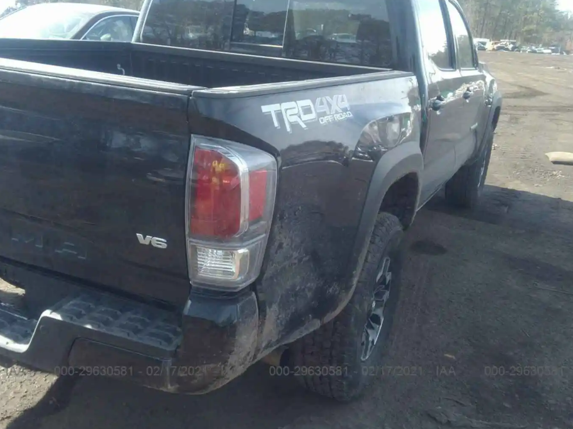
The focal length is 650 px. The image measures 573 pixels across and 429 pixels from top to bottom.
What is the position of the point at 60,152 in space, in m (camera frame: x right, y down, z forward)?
(-0.75, -0.21, 2.15)

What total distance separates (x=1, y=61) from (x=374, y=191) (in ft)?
5.02

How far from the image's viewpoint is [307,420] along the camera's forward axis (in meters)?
3.05

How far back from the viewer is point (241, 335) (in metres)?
2.05

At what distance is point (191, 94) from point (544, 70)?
33340 mm

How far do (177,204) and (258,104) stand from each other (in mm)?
403

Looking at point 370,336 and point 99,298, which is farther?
point 370,336

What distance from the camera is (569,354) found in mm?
3892

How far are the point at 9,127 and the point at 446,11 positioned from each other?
10.6 feet

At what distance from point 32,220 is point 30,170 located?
0.19 m

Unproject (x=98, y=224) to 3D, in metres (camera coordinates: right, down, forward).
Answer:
(-0.63, 0.03, 2.16)

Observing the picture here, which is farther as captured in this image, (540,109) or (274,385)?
(540,109)

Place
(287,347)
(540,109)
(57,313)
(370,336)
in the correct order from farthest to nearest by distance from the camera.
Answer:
(540,109) > (370,336) > (287,347) > (57,313)

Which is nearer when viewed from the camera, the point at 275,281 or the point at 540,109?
the point at 275,281

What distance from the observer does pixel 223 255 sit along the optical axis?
2.01 meters

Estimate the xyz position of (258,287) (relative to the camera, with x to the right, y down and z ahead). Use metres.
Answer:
(-0.09, 0.24, 2.12)

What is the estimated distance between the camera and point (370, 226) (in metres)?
2.75

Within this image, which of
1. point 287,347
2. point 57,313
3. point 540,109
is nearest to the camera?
point 57,313

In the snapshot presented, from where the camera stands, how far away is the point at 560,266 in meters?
5.25

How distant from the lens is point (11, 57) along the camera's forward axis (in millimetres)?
3591

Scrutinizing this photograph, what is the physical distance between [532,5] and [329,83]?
78599 mm

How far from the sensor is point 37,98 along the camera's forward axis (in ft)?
7.01

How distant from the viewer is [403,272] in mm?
4692
